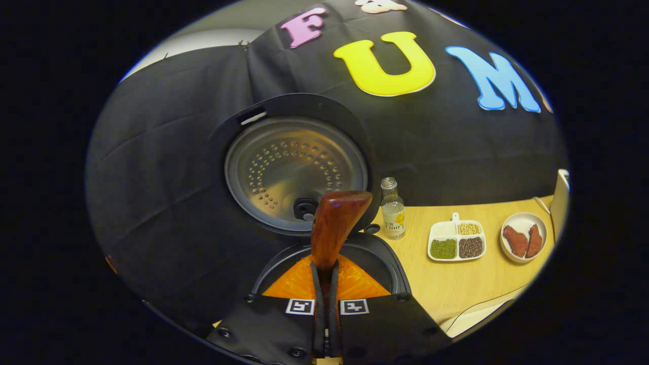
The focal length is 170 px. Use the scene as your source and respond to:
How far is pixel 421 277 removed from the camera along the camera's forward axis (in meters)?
0.270

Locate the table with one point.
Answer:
[471,289]

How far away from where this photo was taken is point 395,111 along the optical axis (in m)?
0.466

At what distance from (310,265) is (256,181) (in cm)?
19.9

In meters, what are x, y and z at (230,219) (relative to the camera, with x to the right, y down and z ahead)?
(-0.498, 0.197, 0.727)

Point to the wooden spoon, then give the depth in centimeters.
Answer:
(334,223), 9.3 centimeters

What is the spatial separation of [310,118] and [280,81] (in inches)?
29.44

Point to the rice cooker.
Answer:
(395, 274)

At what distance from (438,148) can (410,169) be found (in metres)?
0.145

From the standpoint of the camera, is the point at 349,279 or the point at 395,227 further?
the point at 395,227

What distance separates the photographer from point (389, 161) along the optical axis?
574 mm

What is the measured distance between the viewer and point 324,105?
177 millimetres

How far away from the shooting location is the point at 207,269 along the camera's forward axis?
0.534 m

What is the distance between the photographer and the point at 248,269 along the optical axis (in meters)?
0.694

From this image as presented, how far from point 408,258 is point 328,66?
2.776ft

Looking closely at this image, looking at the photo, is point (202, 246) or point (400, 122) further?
point (202, 246)

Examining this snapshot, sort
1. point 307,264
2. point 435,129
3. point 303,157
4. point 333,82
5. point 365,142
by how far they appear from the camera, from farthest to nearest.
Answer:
point 333,82 → point 435,129 → point 303,157 → point 365,142 → point 307,264

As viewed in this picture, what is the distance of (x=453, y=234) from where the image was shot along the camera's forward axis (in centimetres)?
33.1

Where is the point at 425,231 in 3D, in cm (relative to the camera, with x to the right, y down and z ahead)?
(31.1, 16.2, 41.6)

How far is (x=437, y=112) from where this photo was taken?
1.300ft
